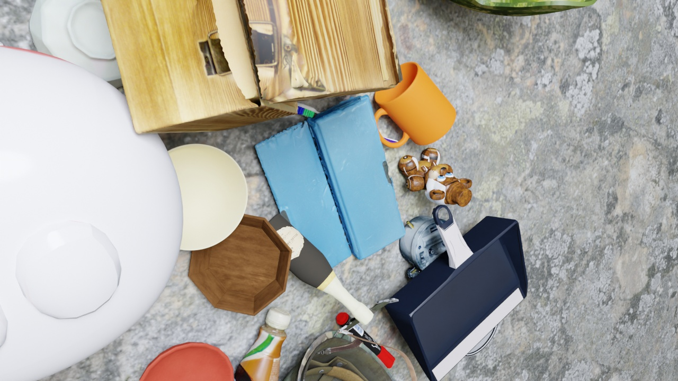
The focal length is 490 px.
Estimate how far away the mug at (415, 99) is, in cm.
70.3
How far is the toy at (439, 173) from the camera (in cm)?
73.5
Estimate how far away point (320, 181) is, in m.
0.666
